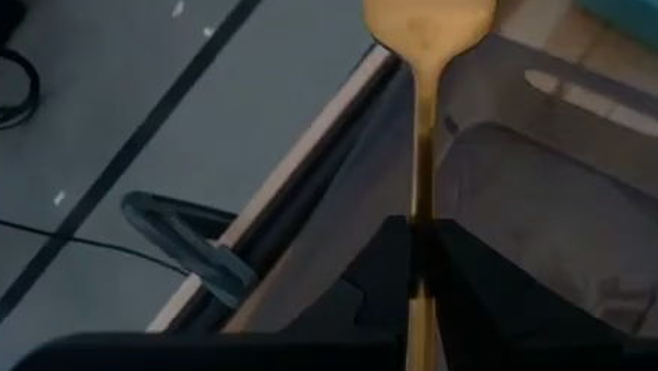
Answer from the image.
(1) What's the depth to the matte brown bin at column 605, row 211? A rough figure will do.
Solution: 0.2 metres
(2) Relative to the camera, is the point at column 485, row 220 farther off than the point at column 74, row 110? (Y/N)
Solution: N
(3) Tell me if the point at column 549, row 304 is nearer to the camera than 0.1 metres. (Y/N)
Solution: Y
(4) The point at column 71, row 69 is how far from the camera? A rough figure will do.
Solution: 1.8 metres
